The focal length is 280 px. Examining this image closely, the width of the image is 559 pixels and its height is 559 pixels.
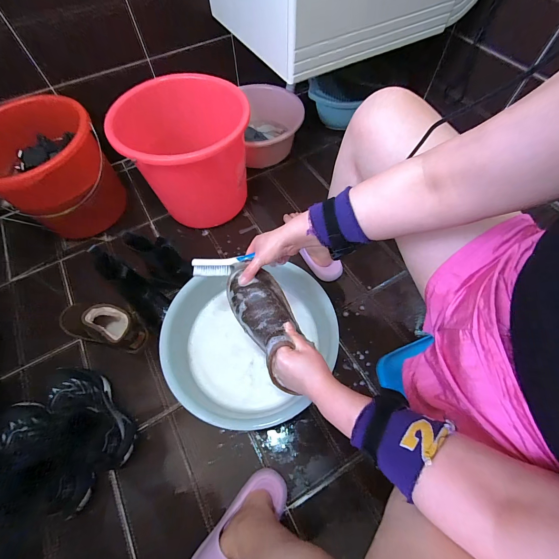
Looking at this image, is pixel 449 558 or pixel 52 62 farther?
pixel 52 62

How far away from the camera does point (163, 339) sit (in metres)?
0.658

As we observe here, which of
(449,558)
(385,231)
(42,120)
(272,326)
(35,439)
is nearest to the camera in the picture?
(449,558)

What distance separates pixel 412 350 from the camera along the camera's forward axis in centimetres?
64.8

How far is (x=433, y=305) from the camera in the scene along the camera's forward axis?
0.492 m

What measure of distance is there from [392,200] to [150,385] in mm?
713

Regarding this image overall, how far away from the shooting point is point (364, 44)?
727 millimetres

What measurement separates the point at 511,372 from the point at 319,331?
1.353 feet

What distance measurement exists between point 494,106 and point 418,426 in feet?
3.991

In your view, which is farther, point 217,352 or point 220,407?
point 217,352

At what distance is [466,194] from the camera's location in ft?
1.014

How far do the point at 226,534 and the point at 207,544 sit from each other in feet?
0.167

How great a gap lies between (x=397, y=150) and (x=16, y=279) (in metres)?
1.081

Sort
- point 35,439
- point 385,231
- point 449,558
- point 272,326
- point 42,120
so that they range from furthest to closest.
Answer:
point 42,120
point 35,439
point 272,326
point 385,231
point 449,558

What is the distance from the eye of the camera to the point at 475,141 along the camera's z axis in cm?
27.9

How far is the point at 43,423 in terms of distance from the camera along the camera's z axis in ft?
1.999

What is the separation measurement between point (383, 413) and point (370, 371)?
0.100 meters

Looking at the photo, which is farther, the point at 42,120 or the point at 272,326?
the point at 42,120

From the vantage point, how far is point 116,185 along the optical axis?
3.328ft

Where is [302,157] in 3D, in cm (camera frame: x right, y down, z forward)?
(8.8, -47.7, 110.6)

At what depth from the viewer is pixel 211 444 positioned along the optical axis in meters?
0.661

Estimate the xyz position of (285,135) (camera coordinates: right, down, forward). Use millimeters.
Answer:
(22, -490, 963)

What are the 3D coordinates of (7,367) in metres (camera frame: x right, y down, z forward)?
(-0.714, 0.232, 0.743)
